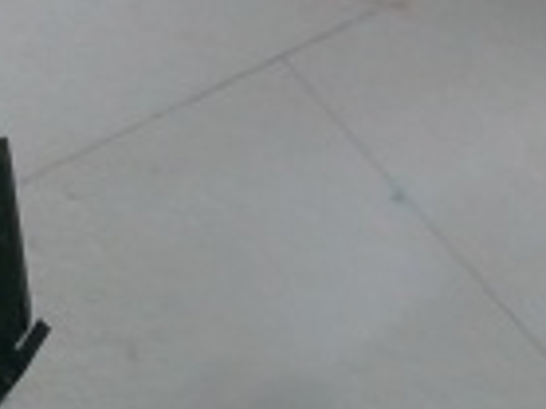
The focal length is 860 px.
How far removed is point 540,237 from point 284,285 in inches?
2.03

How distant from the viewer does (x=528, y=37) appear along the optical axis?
19.5 centimetres

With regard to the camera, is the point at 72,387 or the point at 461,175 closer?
the point at 72,387

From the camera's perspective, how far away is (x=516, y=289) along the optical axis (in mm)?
159

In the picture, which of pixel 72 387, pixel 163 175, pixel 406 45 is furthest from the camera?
pixel 406 45

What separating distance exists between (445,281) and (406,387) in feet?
0.08

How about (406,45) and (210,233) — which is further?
(406,45)

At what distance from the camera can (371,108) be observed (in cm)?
18.2

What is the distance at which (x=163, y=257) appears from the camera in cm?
16.0

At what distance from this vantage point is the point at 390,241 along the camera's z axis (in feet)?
0.54

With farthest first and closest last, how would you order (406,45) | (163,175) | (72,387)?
(406,45) > (163,175) > (72,387)

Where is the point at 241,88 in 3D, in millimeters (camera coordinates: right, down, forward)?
(-6, -24, 184)

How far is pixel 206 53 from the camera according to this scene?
7.42 inches

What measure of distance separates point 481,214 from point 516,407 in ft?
0.13

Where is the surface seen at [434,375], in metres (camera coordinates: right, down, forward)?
(0.029, 0.030, 0.149)

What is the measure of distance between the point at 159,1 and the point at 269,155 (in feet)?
0.16

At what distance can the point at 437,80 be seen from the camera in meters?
0.19

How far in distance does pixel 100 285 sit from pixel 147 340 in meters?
0.01

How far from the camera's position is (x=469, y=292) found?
6.23 inches

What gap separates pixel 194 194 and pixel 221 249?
0.53 inches

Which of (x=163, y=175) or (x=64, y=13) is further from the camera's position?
(x=64, y=13)

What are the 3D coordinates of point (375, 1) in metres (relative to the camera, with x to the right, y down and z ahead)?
(0.024, -0.046, 0.200)

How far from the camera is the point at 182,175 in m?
0.17
